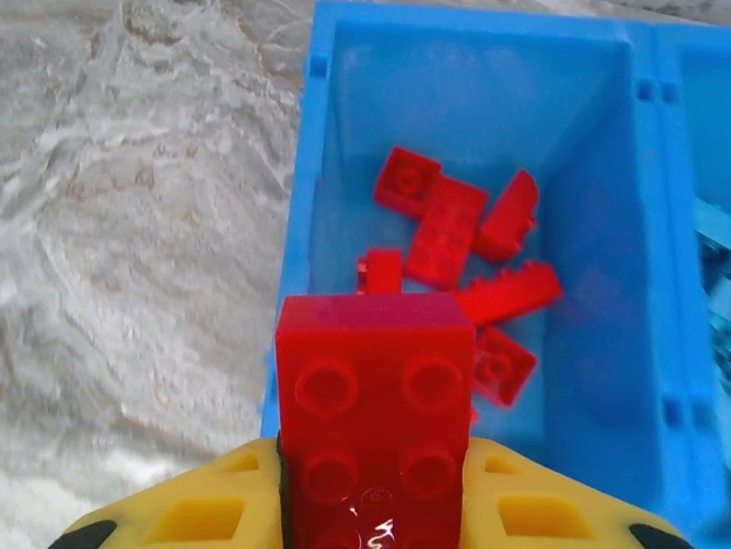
Let me know whether pixel <398, 321> is farther from the camera than 20 cm. (yes/no)
Answer:
No.
Let me know whether pixel <707, 424> is farther from the camera than 8.5 cm. (yes/no)
Answer:
Yes.
Let me know whether pixel <5, 119> is farther from the camera than 80 cm. (yes/no)
Answer:
No.
Let me know whether pixel <351, 446> is farther from the camera than 4 cm. (yes/no)
Answer:
Yes.
Let me know whether pixel <155, 538> is farther from the camera than 12 cm. (yes/no)
Answer:
No.
Let me know whether pixel <626, 46> is farther from the camera than 30 cm. (yes/no)
Answer:
No.
